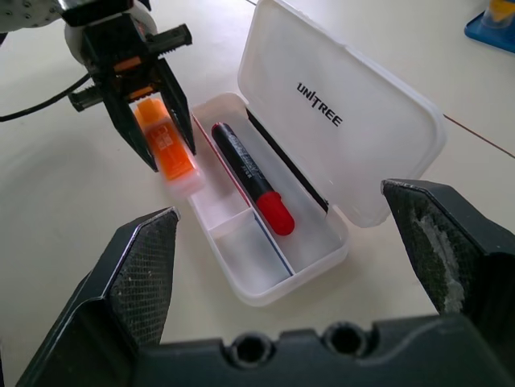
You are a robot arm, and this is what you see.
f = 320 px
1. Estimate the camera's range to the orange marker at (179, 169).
About 21.3 cm
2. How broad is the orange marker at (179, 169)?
About 2.3 cm
